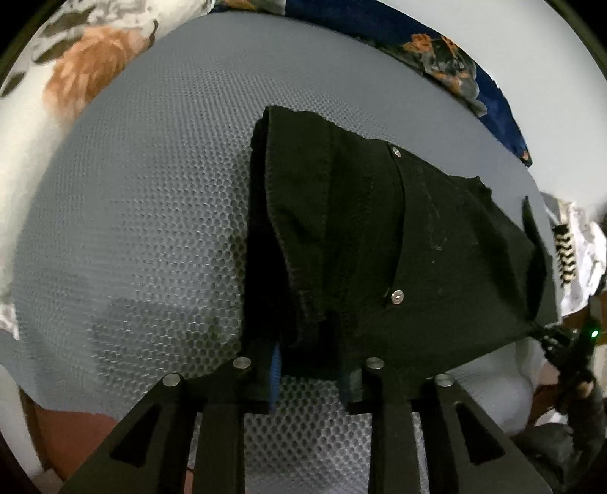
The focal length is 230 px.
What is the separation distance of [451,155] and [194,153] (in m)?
0.33

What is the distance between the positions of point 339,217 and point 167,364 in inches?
5.59

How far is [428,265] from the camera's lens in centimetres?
16.9

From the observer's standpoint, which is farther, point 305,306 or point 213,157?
point 213,157

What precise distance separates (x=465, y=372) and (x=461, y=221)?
15.8 centimetres

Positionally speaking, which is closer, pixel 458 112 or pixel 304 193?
pixel 304 193

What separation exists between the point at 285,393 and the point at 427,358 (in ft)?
0.36

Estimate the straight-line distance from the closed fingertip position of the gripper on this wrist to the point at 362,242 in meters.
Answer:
0.06

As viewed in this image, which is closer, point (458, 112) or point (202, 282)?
point (202, 282)

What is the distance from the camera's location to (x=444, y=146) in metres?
0.27

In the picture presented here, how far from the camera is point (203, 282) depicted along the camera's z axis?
0.14 metres

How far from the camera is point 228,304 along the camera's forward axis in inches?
5.43

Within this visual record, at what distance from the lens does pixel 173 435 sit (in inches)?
1.80

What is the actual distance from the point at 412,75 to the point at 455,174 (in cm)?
28.0

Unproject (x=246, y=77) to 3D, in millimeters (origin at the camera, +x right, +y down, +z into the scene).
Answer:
(-62, -195, 194)

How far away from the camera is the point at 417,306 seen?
15.9cm

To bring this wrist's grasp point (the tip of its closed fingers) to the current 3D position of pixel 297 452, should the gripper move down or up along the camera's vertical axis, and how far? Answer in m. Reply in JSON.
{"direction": "down", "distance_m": 0.101}

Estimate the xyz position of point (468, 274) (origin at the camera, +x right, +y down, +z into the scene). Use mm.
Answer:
(163, 17, 191)

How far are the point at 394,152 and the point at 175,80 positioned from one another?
9.36 inches

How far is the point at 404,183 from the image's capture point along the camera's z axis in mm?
172

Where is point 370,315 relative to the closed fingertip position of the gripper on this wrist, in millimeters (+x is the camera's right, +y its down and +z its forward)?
(42, 3, 12)

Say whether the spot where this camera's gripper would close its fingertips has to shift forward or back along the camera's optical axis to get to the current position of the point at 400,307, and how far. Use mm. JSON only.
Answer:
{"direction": "forward", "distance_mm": 22}

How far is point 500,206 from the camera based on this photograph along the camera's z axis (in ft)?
0.98

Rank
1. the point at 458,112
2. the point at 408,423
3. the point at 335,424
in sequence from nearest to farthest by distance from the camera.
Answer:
the point at 408,423, the point at 335,424, the point at 458,112

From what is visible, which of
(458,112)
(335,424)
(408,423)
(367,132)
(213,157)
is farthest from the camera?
(458,112)

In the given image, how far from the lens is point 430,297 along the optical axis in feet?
0.54

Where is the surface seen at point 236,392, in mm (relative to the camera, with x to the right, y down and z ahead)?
(-21, 43, 63)
